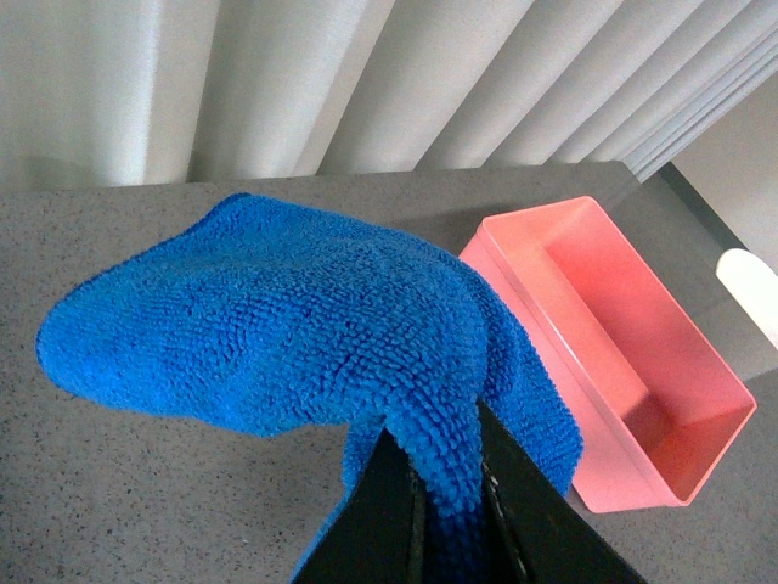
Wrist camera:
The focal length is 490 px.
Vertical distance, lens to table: 38 centimetres
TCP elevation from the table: 30 centimetres
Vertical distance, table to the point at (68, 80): 10 centimetres
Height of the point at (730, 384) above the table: 10 centimetres
